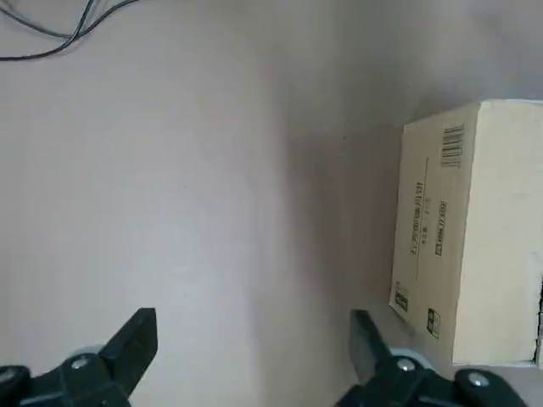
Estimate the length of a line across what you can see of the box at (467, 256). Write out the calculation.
Physical size: about 33.8 cm
Opposite edges: (462, 363), (476, 102)
Apparent size = sqrt((476 - 462)^2 + (363 - 102)^2) = 261 px
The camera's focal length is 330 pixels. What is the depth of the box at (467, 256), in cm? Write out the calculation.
Depth = focal length * physical size / apparent size = 330 * 33.8 / 261 = 42.7 cm
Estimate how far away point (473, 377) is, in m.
0.090
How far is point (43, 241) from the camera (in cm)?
57.7
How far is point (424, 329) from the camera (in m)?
0.497
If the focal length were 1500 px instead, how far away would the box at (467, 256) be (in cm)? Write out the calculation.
Depth = focal length * physical size / apparent size = 1500 * 33.8 / 261 = 194.3 cm
